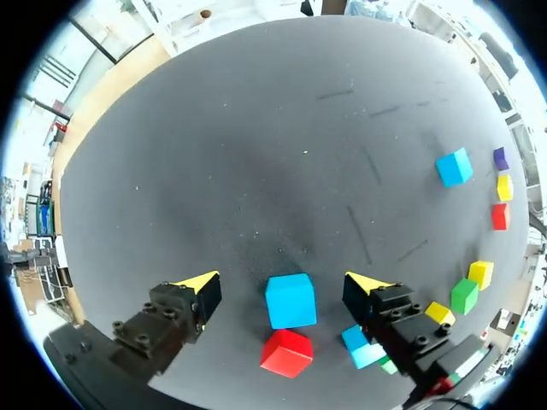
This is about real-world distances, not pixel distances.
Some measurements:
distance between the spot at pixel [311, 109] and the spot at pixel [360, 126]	4.6 centimeters
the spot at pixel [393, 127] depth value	13.7 centimeters
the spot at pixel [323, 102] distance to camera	14.1 centimeters
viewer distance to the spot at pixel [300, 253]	13.2 centimeters
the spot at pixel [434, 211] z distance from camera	13.0 centimeters
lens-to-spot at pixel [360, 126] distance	13.8 centimeters
